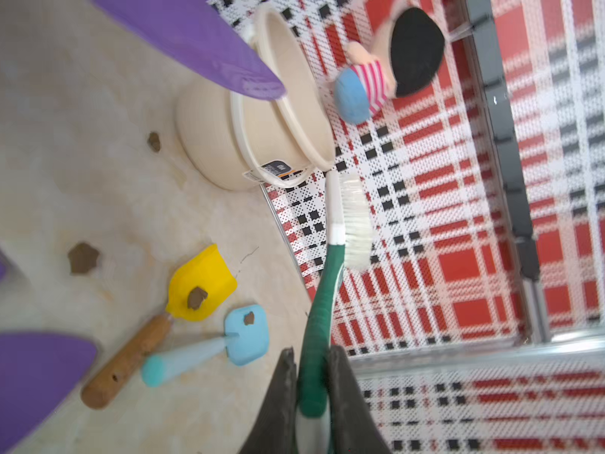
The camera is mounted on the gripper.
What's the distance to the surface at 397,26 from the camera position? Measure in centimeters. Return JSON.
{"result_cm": 35}
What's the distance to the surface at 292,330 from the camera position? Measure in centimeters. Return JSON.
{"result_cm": 51}
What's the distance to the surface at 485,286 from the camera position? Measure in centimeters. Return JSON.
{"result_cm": 53}
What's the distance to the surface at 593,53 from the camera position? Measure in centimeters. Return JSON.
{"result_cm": 36}
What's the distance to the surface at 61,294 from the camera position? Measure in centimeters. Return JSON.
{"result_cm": 21}
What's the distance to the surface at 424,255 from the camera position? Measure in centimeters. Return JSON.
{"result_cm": 56}
